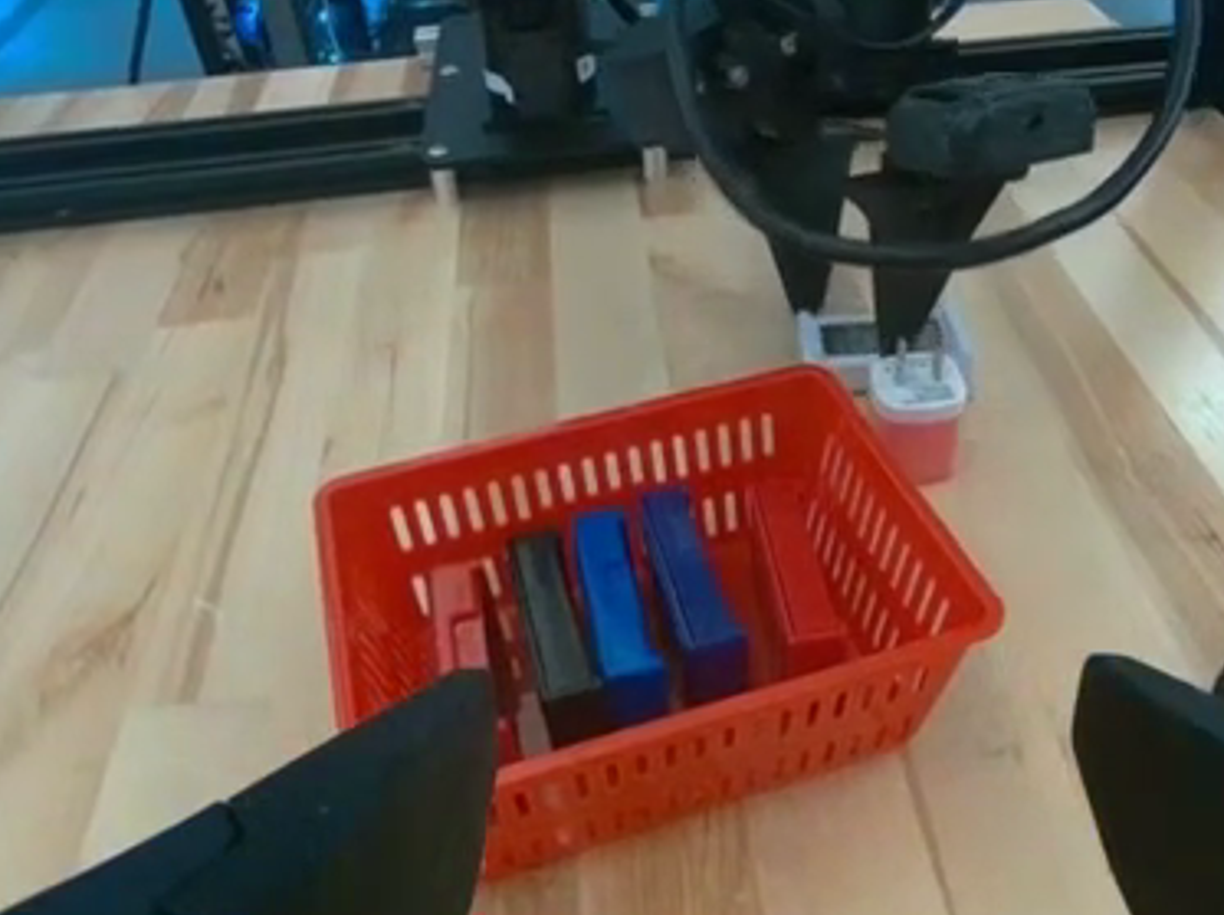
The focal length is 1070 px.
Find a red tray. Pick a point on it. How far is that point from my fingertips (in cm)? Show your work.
Where the fingertips would meet: at (801, 701), depth ~ 11.0 cm
Red tray: at (628, 785), depth ~ 24.7 cm
Ahead = object depth - fingertip depth = 24.7 - 11.0 = 13.7 cm
Right of the fingertips ~ -2.7 cm
Down from the fingertips ~ 4.4 cm
Distance = sqrt(ahead**2 + right**2 + down**2) = sqrt(13.7**2 + (-2.7)**2 + 4.4**2) = 14.6 cm
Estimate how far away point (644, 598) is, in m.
0.293
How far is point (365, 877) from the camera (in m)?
0.073
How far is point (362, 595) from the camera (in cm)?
27.9
